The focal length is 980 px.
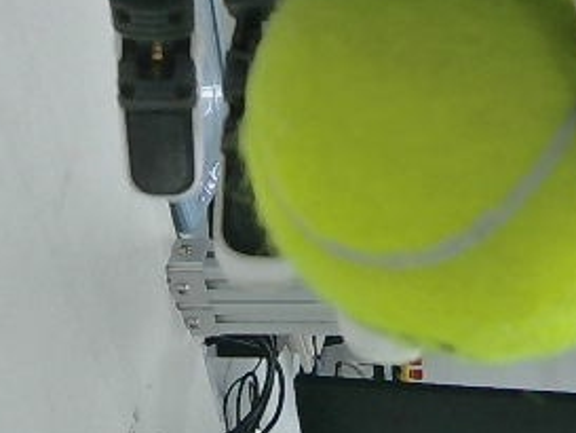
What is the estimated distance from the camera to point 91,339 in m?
0.530

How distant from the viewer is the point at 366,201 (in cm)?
10.9

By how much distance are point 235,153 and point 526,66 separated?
0.315 ft

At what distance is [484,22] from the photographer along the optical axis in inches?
3.91

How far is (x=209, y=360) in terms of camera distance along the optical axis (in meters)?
0.773

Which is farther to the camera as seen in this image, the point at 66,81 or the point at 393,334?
the point at 66,81

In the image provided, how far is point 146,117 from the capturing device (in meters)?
0.194

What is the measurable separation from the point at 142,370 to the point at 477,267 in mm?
532

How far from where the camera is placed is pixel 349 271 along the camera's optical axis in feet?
0.373

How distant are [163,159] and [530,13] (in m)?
0.115

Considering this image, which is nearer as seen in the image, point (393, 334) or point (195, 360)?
point (393, 334)

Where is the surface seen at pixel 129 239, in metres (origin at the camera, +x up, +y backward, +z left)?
(-0.014, -0.591, 0.096)

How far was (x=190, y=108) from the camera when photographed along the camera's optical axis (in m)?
0.196

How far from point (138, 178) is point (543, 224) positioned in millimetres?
117

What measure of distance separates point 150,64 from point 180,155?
0.071 ft

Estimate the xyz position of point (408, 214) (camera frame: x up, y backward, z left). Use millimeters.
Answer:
(0, -107, -13)

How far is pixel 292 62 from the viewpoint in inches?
4.29

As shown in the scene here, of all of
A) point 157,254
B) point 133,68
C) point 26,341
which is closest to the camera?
point 133,68

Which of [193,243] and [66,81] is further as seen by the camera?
[193,243]

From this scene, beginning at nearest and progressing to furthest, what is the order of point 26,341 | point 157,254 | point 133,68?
point 133,68, point 26,341, point 157,254

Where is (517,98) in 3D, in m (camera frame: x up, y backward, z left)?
(0.012, -0.100, -0.024)

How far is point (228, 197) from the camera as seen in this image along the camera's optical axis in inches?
7.96

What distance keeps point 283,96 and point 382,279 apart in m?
0.024
